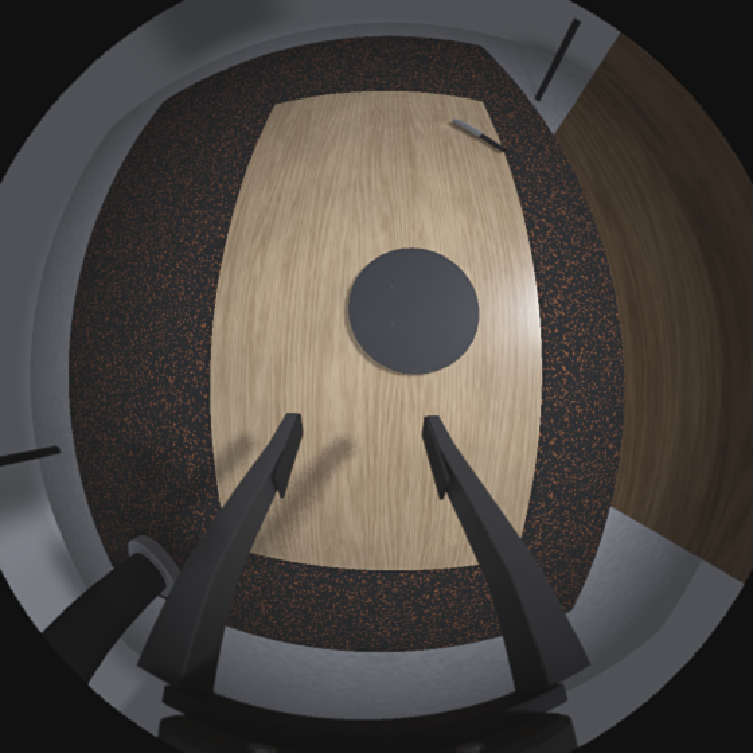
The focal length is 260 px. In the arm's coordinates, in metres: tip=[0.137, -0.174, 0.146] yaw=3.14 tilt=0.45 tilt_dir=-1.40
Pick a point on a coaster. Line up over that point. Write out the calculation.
Coaster: at (413, 311)
Where the gripper would land: (369, 411)
Error right in the picture ≈ 0.030 m
Error up in the picture ≈ 0.071 m
Picture right, in the arm's axes = (cos(yaw), sin(yaw)) = (cos(3.14), sin(3.14)) = (-1.000, 0.002)
Picture up, in the arm's axes = (-sin(yaw), cos(yaw)) = (-0.002, -1.000)
Move = error right × picture right + error up × picture up = 0.030 × (-1.000, 0.002) + 0.071 × (-0.002, -1.000) = (-0.030, -0.071) m
Target = tip + move = (0.137, -0.174) + (-0.030, -0.071) = (0.107, -0.245) m
Distance to move = √((-0.030)² + (-0.071)²) = 0.077 m
Lined up already (within 0.02 m)? 0.077 ≥ 0.02, so no
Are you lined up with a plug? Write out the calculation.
Plug: at (476, 133)
Where the gripper would land: (369, 411)
Error right in the picture ≈ 0.106 m
Error up in the picture ≈ 0.280 m
Picture right, in the arm's axes = (cos(yaw), sin(yaw)) = (cos(3.14), sin(3.14)) = (-1.000, 0.002)
Picture up, in the arm's axes = (-sin(yaw), cos(yaw)) = (-0.002, -1.000)
Move = error right × picture right + error up × picture up = 0.106 × (-1.000, 0.002) + 0.280 × (-0.002, -1.000) = (-0.107, -0.280) m
Target = tip + move = (0.137, -0.174) + (-0.107, -0.280) = (0.030, -0.454) m
Distance to move = √((-0.107)² + (-0.280)²) = 0.300 m
Lined up (within 0.02 m)? 0.300 ≥ 0.02, so no
